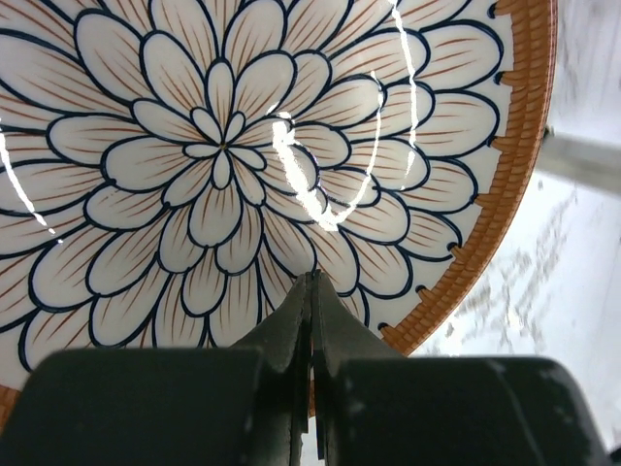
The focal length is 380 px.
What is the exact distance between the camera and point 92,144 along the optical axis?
11.0 centimetres

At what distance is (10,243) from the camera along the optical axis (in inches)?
4.28

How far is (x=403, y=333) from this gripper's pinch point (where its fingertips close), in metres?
0.042

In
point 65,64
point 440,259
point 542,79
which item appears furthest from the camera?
point 440,259

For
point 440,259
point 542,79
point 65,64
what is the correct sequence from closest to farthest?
point 65,64 < point 542,79 < point 440,259

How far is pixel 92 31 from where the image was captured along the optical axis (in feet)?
0.328

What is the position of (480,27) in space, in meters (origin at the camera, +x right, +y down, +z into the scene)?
(0.053, -0.066, 0.120)

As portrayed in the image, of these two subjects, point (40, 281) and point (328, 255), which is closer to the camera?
point (40, 281)

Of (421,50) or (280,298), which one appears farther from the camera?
(280,298)

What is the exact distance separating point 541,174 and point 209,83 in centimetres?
16.4

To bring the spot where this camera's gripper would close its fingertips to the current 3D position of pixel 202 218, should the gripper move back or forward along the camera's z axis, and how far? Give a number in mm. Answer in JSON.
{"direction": "back", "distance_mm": 19}

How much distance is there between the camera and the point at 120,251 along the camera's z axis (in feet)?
0.404

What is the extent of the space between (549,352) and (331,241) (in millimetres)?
217

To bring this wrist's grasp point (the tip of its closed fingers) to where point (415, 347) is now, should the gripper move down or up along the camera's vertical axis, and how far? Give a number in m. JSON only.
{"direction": "down", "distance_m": 0.026}

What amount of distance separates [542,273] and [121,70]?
23.4 centimetres

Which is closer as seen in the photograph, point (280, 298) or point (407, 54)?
point (407, 54)

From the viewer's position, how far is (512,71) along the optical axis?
0.123 metres

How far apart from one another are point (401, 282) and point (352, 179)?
0.045m

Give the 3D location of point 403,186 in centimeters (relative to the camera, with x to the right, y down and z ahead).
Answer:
(3.3, -1.8, 14.2)

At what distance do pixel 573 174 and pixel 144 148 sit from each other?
154 mm

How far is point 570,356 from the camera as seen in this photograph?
280mm

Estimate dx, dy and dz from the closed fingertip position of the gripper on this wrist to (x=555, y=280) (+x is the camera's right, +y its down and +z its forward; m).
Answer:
(0.149, 0.010, 0.083)

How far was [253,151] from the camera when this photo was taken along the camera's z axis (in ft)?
0.420

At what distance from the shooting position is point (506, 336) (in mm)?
239

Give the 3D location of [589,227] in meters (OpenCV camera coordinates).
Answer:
(0.161, -0.004, 0.222)

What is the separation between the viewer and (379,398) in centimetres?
3.2
